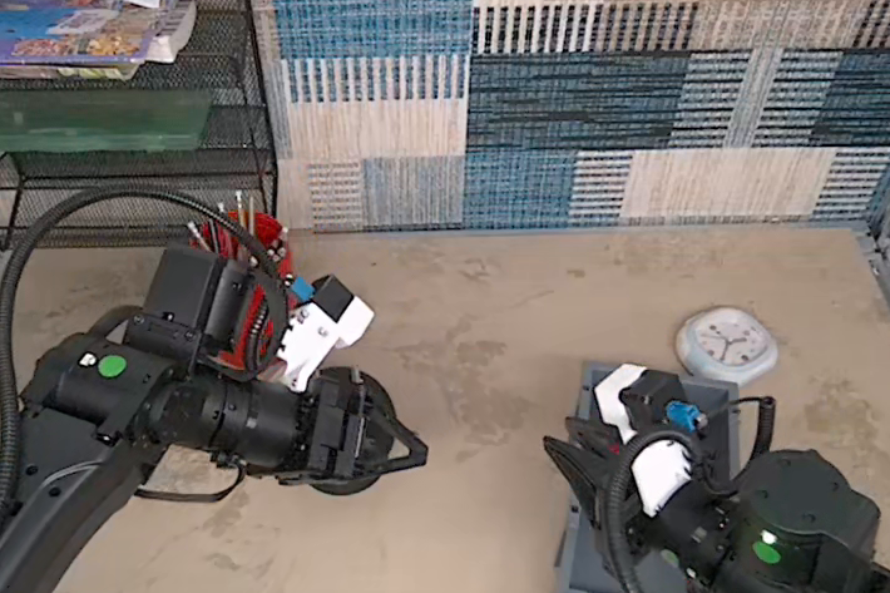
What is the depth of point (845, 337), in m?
1.135
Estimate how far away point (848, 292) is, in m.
1.170
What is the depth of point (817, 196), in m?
1.246
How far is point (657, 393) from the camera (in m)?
0.566
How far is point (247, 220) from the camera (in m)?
1.042
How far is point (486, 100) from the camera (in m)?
1.124
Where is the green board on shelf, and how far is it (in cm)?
(18, 120), 100.0 cm
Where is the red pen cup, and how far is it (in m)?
(255, 236), 1.045 m
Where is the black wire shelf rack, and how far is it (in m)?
(34, 102), 1.050 m
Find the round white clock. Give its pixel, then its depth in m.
(738, 345), 1.086 m
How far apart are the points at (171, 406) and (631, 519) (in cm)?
29.4
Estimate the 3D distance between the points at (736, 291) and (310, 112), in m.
0.568
